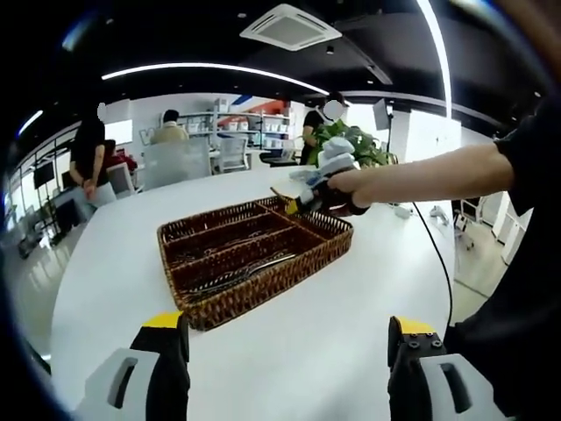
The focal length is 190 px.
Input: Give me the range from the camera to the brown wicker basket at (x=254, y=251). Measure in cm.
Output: approx. 31.9cm
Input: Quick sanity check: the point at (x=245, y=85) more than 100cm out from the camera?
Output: yes
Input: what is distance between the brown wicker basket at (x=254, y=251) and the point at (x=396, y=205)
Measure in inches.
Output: approx. 24.8in
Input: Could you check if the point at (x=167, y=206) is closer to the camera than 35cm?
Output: no
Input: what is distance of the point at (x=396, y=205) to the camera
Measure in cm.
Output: approx. 67.5cm
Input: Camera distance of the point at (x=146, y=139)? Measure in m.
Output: approx. 3.026m
